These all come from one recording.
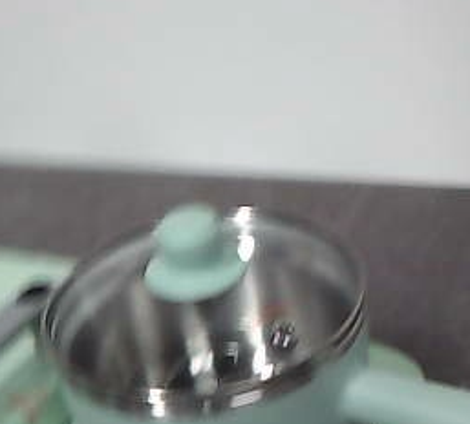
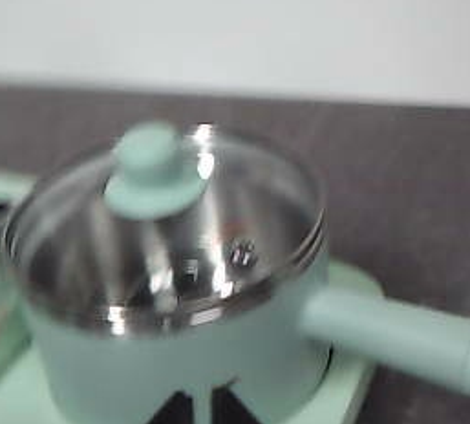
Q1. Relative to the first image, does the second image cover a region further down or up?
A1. down

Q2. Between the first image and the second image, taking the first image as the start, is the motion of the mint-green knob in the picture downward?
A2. no

